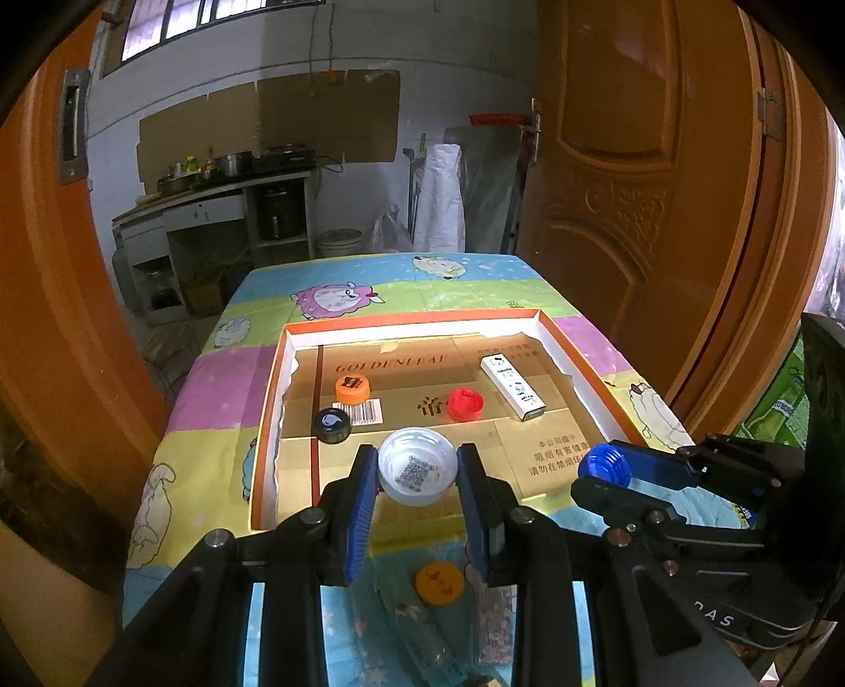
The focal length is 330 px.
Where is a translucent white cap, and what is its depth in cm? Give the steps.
Position in the image: (418, 461)
Edge pixels: (417, 427), (417, 506)
Span in the image = 506 − 427 = 79 px
Real span ≈ 3.1 cm
Distance = focal length × real span ÷ span in the image = 330 × 3.1 ÷ 79 = 12.9 cm
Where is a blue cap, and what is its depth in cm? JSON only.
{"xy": [602, 461], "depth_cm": 14.3}
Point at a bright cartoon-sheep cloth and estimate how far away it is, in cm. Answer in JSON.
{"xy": [198, 483], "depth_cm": 20.4}
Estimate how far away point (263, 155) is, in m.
1.23
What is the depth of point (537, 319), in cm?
37.8
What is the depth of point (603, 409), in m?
0.27
